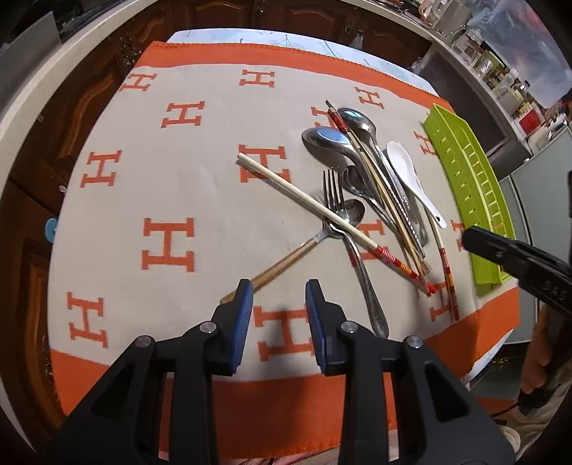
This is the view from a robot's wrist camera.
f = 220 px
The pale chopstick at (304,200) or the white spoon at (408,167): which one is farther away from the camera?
My answer is the white spoon.
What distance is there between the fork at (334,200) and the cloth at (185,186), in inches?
The distance is about 5.3 in.
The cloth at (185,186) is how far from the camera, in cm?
Around 17.5 cm.
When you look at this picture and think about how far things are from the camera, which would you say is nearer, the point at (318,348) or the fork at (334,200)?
Going with the point at (318,348).
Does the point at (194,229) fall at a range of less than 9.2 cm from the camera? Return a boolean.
False
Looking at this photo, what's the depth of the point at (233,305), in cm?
About 9.7 cm from the camera.
